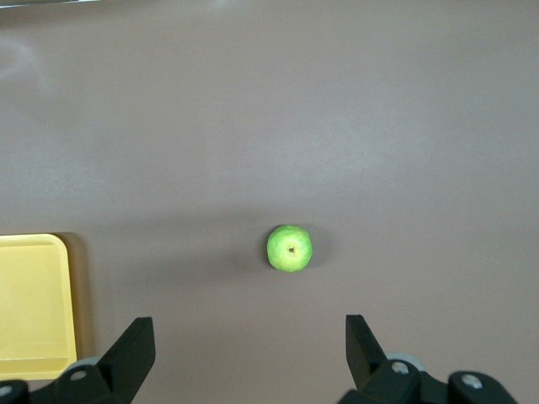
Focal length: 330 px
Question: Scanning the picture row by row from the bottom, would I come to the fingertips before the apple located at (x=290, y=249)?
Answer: yes

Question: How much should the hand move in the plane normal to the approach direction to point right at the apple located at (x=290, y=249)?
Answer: right 1.7 inches, down 2.1 inches

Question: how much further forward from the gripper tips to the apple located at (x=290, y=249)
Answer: about 13.7 inches

